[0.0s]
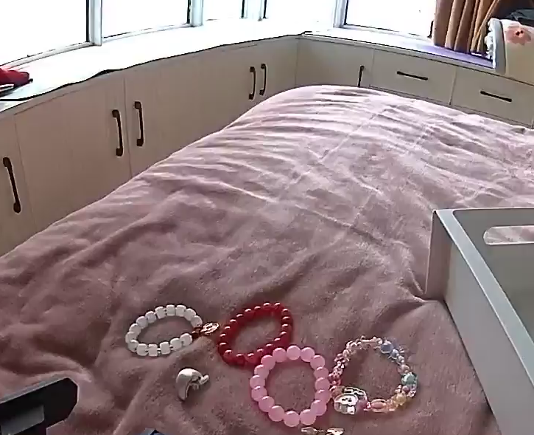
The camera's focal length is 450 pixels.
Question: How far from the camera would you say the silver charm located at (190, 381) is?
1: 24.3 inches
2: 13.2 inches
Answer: 2

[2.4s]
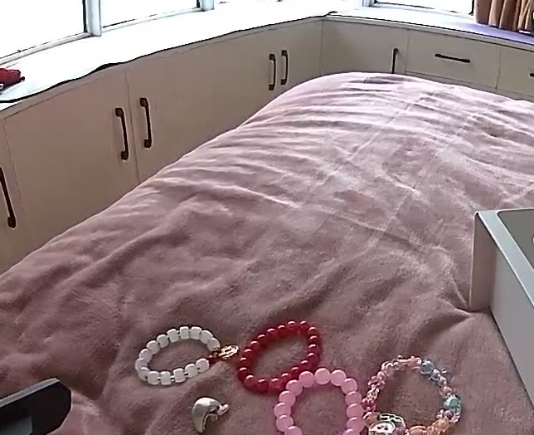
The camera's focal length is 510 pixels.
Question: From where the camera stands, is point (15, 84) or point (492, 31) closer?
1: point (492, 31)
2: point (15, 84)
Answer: 2

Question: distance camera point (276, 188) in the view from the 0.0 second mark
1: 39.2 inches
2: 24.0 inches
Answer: 2

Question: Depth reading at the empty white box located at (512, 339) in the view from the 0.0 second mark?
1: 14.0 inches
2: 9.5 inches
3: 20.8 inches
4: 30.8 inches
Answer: 2

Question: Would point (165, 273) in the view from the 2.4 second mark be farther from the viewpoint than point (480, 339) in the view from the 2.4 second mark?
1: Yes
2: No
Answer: 1

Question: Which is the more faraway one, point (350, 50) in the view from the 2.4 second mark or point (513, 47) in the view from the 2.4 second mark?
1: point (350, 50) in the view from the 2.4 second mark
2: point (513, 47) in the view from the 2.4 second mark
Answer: 1

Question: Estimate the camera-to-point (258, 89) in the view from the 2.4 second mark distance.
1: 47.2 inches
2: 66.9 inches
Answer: 2

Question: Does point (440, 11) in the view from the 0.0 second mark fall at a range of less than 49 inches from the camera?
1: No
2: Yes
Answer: 1

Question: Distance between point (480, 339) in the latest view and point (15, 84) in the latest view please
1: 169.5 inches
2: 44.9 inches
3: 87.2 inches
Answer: 2

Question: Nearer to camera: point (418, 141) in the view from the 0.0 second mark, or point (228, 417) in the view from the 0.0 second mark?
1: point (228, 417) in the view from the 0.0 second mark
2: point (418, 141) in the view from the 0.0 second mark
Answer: 1

